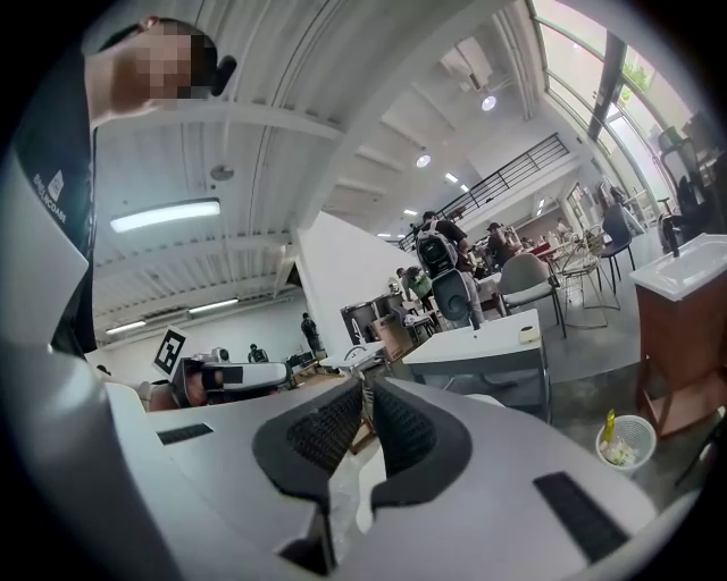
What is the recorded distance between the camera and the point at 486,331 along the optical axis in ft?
2.744

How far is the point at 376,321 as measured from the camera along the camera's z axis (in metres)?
2.661

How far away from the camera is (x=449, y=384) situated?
3.650 feet

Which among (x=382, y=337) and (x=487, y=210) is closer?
(x=382, y=337)

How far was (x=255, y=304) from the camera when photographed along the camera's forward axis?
4283 millimetres

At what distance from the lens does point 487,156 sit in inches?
169.61

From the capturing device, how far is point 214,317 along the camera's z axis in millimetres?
3670

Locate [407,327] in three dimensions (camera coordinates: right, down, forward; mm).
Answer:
(637, 576, 2653)

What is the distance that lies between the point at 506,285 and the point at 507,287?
0.078 ft

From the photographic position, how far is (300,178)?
1841 millimetres

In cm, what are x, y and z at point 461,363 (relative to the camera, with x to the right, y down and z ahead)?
(45.2, 34.7, 72.3)

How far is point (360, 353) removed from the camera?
1.795 metres

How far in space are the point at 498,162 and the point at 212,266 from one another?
28.040 feet

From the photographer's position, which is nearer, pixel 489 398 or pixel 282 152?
pixel 489 398

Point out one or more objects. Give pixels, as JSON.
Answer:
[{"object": "bin", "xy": [624, 446]}]

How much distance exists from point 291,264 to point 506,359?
3666 mm

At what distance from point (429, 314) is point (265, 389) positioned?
2977 mm

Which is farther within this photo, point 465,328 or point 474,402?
point 465,328
